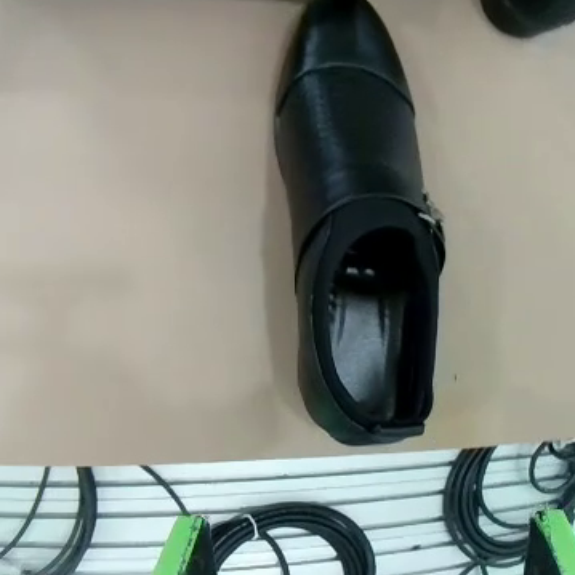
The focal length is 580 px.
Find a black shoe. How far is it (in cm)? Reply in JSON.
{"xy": [332, 151], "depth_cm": 27.7}
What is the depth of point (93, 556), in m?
0.47
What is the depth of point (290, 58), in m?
0.31
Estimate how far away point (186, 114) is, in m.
0.31
